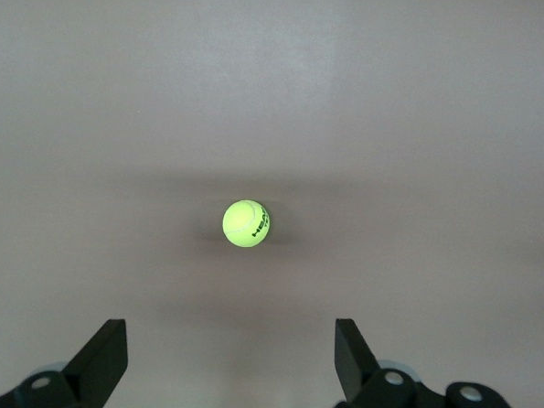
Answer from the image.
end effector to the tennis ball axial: 12.0 in
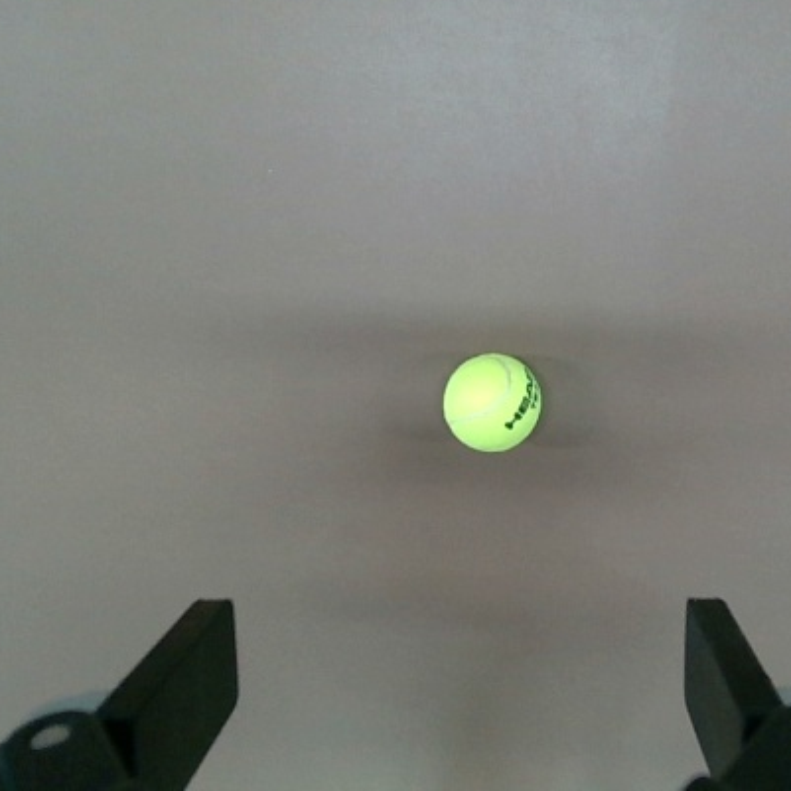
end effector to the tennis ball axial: 12.7 in
